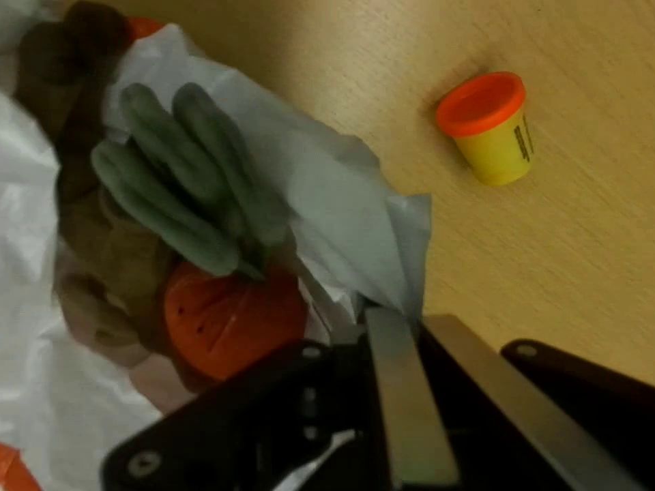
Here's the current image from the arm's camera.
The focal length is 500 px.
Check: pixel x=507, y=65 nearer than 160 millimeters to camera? No
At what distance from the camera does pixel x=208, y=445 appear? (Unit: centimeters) Around 8.4 centimeters.
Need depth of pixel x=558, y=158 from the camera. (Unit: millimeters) Roughly 359 millimeters from the viewpoint.
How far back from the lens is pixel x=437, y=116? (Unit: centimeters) Close to 31.7 centimeters.
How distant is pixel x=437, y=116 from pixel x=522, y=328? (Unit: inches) About 8.1 inches, straight-line.
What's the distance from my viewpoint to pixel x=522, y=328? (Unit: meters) It's roughly 0.426 meters from the lens.
